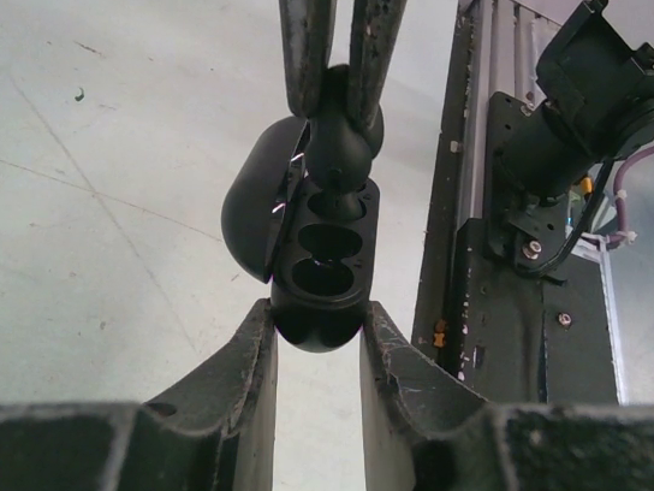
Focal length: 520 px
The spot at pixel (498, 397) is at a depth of 12.4in.
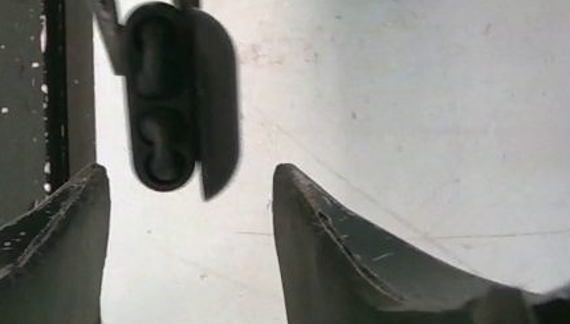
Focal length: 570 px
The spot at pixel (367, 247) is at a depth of 3.7in.
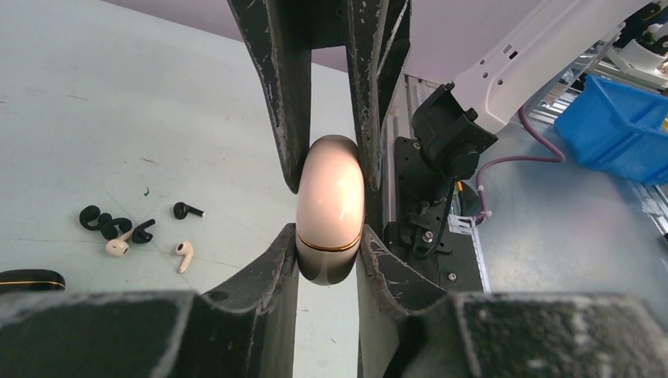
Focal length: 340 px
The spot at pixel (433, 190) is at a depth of 17.3in.
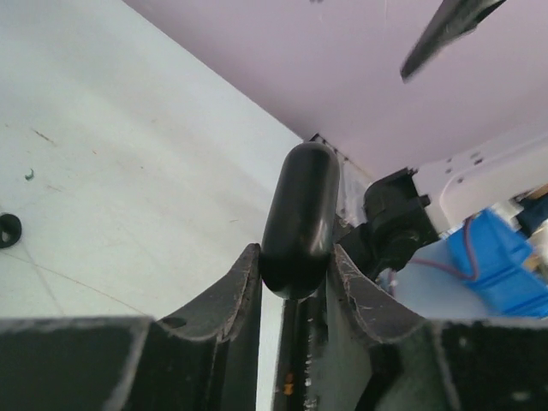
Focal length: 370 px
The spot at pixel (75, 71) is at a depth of 15.8in.
